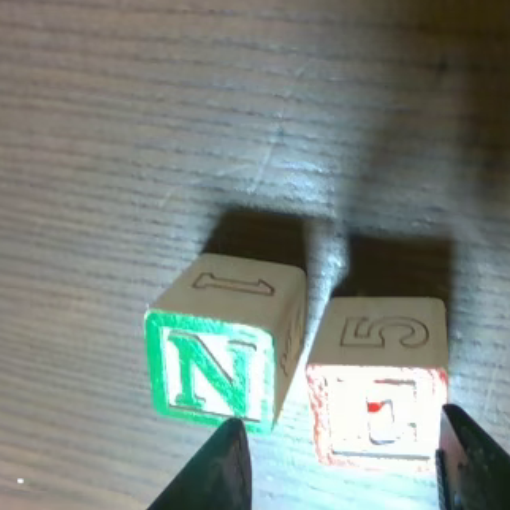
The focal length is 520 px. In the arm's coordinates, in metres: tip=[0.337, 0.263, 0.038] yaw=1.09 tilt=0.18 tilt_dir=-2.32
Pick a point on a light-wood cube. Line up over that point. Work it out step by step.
Light-wood cube: at (227, 319)
Where the gripper would land: (342, 400)
Gap right in the picture ≈ -0.024 m
Gap up in the picture ≈ 0.017 m
Picture right, in the arm's axes = (cos(yaw), sin(yaw)) = (cos(1.09), sin(1.09)) = (0.462, 0.887)
Picture up, in the arm's axes = (-sin(yaw), cos(yaw)) = (-0.887, 0.462)
Move = gap right · picture right + gap up · picture up = -0.024 · (0.462, 0.887) + 0.017 · (-0.887, 0.462) = (-0.026, -0.013) m
Target = tip + move = (0.337, 0.263) + (-0.026, -0.013) = (0.311, 0.250) m
Distance to move = √((-0.026)² + (-0.013)²) = 0.029 m
Lined up to begin with (within 0.02 m)? 0.029 ≥ 0.02, so no
